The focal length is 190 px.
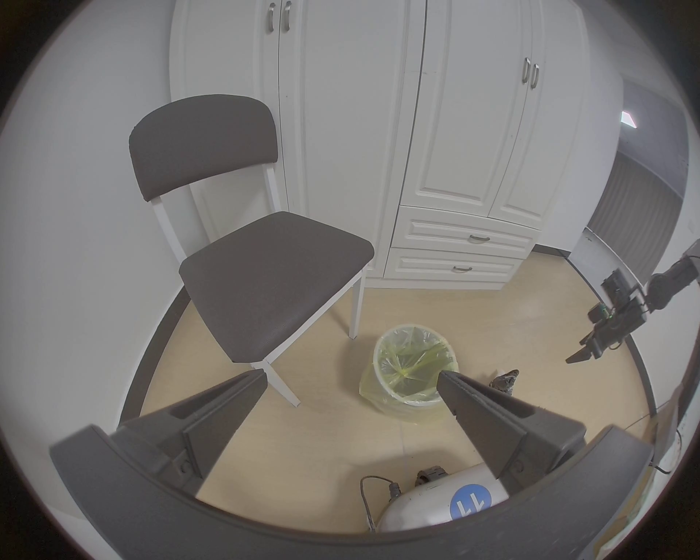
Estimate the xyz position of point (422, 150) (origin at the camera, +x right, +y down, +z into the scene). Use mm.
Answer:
(231, -419, 508)

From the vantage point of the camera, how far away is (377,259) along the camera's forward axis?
827mm

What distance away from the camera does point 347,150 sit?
1.691 ft

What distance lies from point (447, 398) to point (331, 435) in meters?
0.599

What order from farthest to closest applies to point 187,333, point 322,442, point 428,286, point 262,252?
1. point 428,286
2. point 187,333
3. point 322,442
4. point 262,252

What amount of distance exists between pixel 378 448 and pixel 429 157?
939 millimetres

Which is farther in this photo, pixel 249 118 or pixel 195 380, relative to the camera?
pixel 195 380

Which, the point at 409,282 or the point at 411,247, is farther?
the point at 409,282

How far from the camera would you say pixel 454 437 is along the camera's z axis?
1.537 feet

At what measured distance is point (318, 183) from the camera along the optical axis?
0.589 m

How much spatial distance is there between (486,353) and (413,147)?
872mm

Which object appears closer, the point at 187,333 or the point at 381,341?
the point at 381,341

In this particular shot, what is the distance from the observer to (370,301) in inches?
35.45

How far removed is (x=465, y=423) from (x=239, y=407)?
97mm

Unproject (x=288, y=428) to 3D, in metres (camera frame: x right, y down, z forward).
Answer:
(-0.194, 0.469, 0.488)

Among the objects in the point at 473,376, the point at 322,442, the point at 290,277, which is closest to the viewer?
the point at 290,277

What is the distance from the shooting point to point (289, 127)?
454 mm

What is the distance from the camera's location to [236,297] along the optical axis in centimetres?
31.2

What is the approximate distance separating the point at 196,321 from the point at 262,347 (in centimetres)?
77.4

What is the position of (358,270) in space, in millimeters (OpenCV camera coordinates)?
(20, -23, 413)

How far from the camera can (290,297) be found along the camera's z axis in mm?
320

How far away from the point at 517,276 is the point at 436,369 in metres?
1.226

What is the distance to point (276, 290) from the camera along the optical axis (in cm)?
33.0
